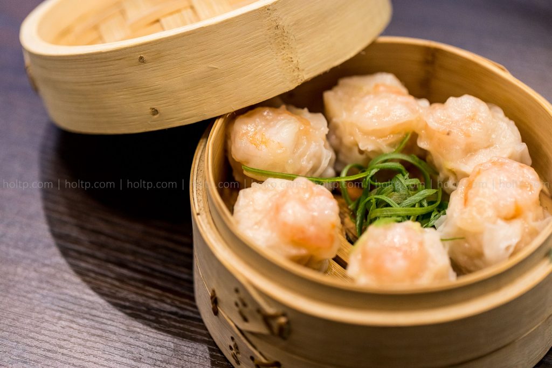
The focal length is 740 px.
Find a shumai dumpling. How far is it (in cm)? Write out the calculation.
Position in the image: (468, 137)
Edge pixels: (418, 138), (521, 136)
Size in pixels = √((521 − 418)² + (138 − 136)²) = 103 px
Actual size ≈ 4.1 cm
Distance = focal length × actual size / size in pixels = 740 × 4.1 / 103 = 29.5 cm
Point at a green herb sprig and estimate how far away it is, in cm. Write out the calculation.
Position in the image: (384, 192)
Edge pixels: (243, 169), (447, 202)
Size in pixels = √((447 − 243)² + (202 − 169)²) = 207 px
Actual size ≈ 8.4 cm
Distance = focal length × actual size / size in pixels = 740 × 8.4 / 207 = 30.0 cm
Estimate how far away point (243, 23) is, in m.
0.280
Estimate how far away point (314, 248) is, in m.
0.260
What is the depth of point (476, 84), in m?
0.320
